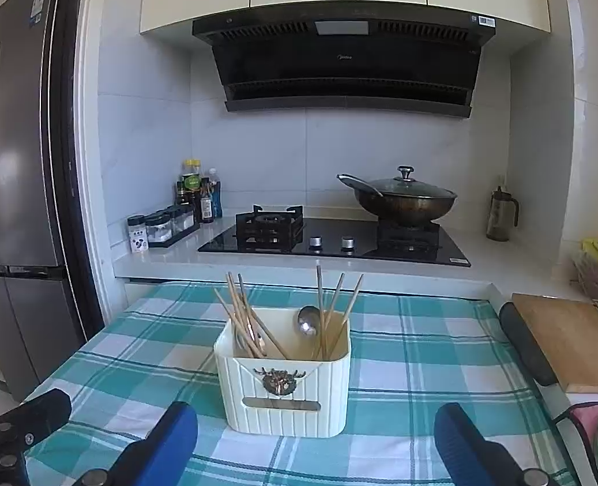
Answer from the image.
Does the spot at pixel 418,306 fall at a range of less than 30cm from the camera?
no
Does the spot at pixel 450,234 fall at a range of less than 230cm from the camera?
yes
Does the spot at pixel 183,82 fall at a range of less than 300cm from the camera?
yes
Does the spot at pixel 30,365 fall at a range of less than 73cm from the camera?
no
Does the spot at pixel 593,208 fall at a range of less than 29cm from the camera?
no
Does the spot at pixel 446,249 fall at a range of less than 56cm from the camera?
no
